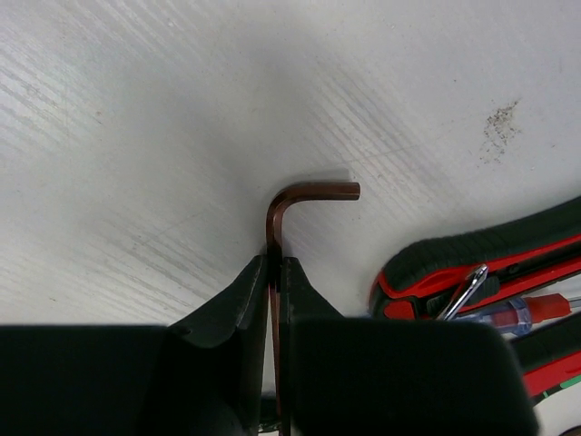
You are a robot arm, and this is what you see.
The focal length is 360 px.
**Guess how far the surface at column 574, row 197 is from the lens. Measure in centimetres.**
15.0

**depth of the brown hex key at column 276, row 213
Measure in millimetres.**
133

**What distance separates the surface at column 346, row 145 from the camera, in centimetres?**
12.5

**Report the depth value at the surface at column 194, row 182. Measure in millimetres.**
125

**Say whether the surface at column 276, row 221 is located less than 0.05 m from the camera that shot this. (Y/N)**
N

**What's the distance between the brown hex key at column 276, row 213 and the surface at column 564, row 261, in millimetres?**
127

